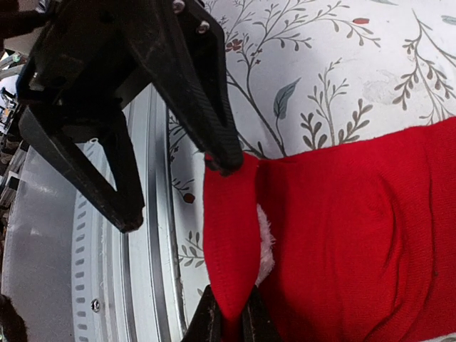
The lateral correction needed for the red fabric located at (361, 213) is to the right.
